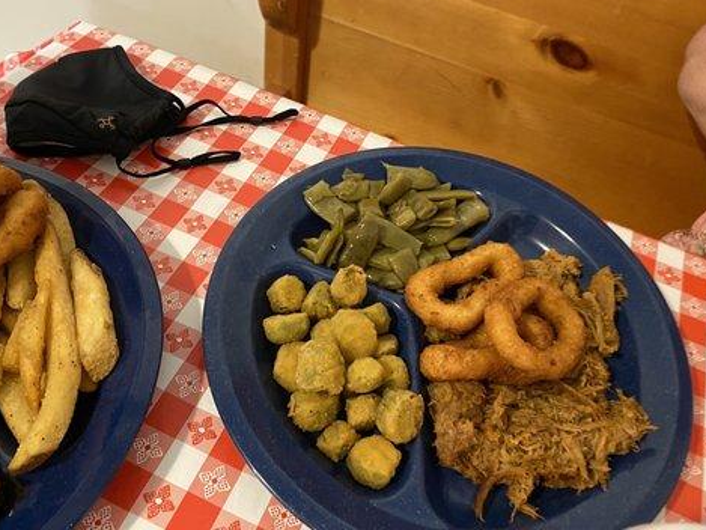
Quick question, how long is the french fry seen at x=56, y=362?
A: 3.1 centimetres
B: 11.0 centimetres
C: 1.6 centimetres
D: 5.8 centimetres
B: 11.0 centimetres
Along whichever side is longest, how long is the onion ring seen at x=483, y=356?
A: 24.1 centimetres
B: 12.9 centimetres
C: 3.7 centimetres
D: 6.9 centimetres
D: 6.9 centimetres
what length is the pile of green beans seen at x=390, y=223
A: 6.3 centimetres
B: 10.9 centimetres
B: 10.9 centimetres
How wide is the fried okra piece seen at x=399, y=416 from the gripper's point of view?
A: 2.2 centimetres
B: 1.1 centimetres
A: 2.2 centimetres
